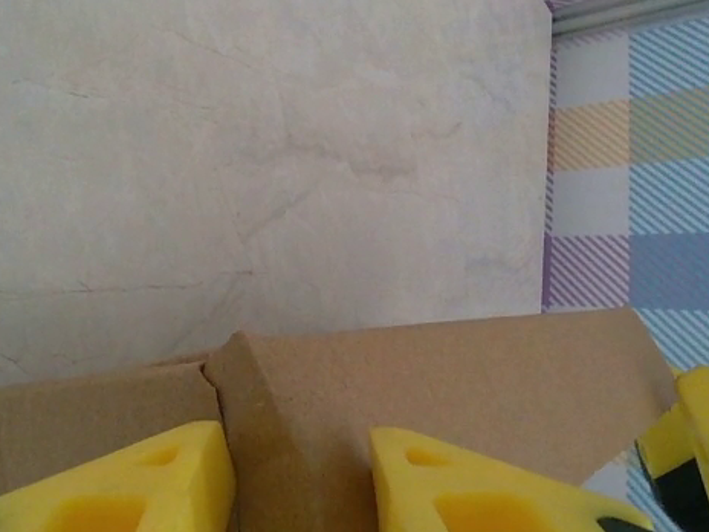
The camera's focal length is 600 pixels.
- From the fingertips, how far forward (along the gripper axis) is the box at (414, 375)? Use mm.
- 28 mm
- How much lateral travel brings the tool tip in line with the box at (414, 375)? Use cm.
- right by 2.6 cm
